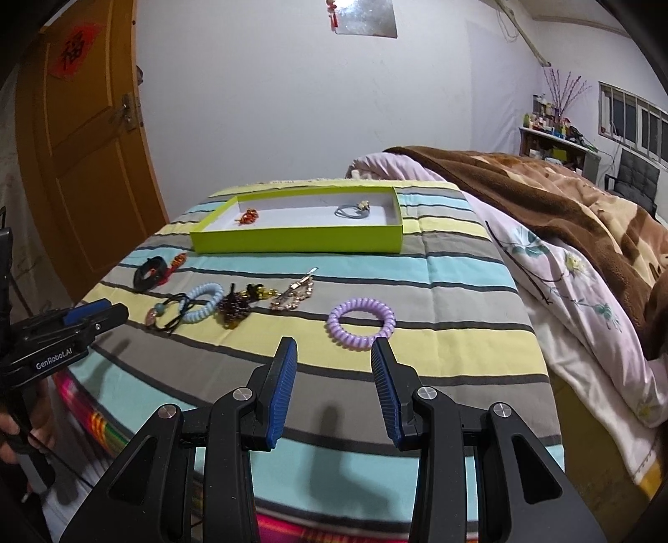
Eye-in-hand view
Prompt: Give me the depth of the spot at (x=461, y=410).
[1] 14.2 centimeters
[2] 7.0 centimeters
Response: 2

Prompt: Give me the range from the camera to the spot at (x=175, y=300).
[1] 24.9 centimeters
[2] 9.8 centimeters
[3] 6.1 centimeters
[4] 15.6 centimeters
Response: 1

Prompt: camera-to-spot at (x=337, y=210) minus camera-to-spot at (x=208, y=308)?
[1] 16.6 centimeters
[2] 8.3 centimeters
Response: 1

Prompt: The spot at (x=209, y=220) closer than the spot at (x=343, y=119)?
[1] No
[2] Yes
Response: 2

Prompt: What's the depth to the spot at (x=296, y=449)?
[1] 6.3 centimeters
[2] 17.5 centimeters
[3] 12.4 centimeters
[4] 8.8 centimeters
Response: 3

Prompt: How far apart, point to point, are the spot at (x=461, y=410) and the spot at (x=337, y=210)?
[1] 17.6 centimeters
[2] 35.3 centimeters
[3] 8.8 centimeters
[4] 70.8 centimeters
Response: 2

